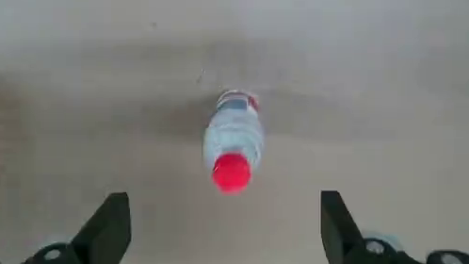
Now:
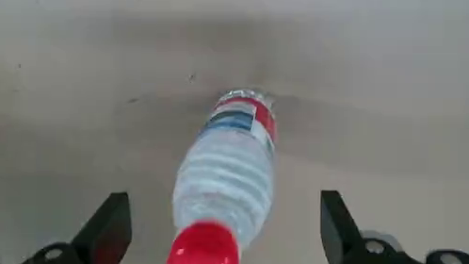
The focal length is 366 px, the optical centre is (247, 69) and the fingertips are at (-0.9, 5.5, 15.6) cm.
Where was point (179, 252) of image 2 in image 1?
[216, 168]
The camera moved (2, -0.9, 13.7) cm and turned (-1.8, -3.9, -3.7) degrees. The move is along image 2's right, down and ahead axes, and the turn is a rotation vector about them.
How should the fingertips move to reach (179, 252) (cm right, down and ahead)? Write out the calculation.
In image 1: (216, 168)
Lens distortion: small
Corrected for the turn = (216, 168) rotated by (1.8, 3.9, 3.7) degrees = (235, 154)
Shift in y = 154 - 252 = -98 px
Pixels from centre = 154 - 69 = 85 px
Depth = (focal length * move down - pixels from centre * move ahead) / shift = (366 * (-0.9) - 85 * 13.7) / (-98) = (-329.4 - 1164.5) / (-98) = -1493.9 / (-98) = 15.2 cm
Right of the camera = (x - centre x) * depth / focal length = (179 - 247) * 15.2 / 366 = -2.8 cm
Down from the camera = (y - centre y) * depth / focal length = (252 - 69) * 15.2 / 366 = 7.6 cm
Offset = (right, down, depth) - fingertips = (-2.8, 7.6, 15.2) - (-0.9, 5.5, 15.6) = (-1.9, 2.1, -0.4) cm
Would the fingertips close on that exact spot? no
